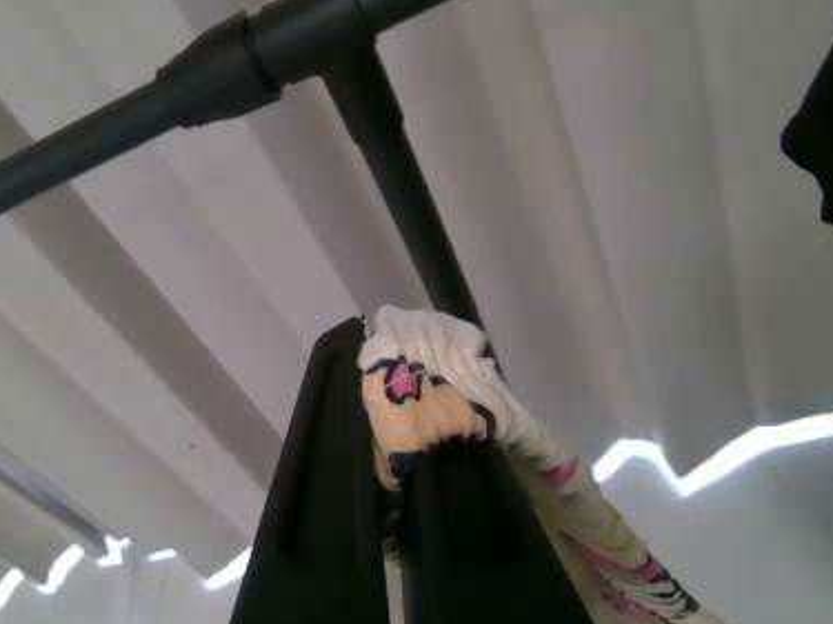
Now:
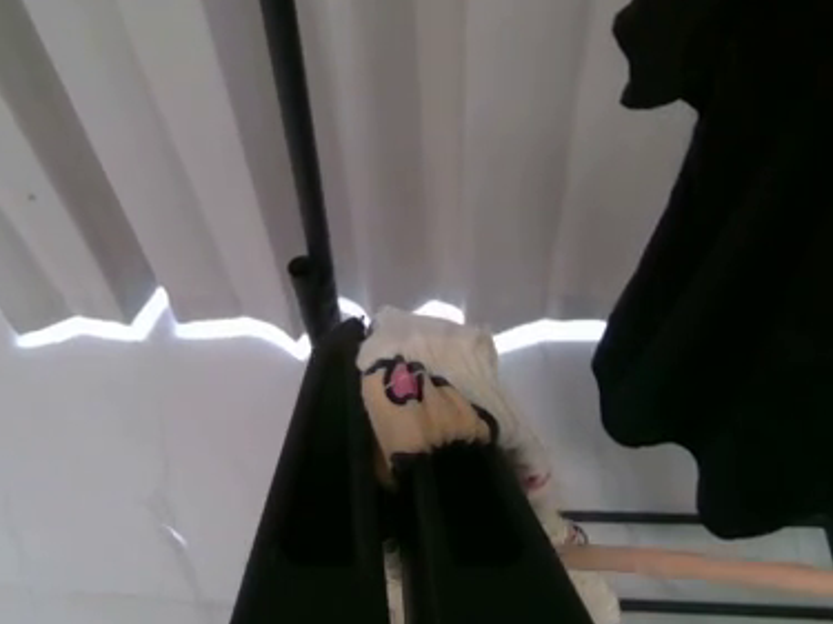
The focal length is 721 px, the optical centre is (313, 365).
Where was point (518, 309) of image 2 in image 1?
[723, 425]
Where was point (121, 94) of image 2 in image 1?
[253, 338]
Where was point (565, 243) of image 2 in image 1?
[757, 345]
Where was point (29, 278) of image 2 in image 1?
[203, 521]
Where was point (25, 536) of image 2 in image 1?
out of view
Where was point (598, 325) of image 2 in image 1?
out of view
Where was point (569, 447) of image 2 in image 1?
out of view
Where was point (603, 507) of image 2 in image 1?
out of view
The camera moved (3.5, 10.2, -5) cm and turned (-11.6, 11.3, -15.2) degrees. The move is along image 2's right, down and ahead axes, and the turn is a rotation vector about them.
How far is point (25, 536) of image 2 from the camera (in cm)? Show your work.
In image 1: out of view, so can't triangulate
Depth ≈ 127.7 cm
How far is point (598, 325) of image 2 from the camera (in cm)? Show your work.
In image 1: out of view, so can't triangulate
Depth ≈ 134.6 cm
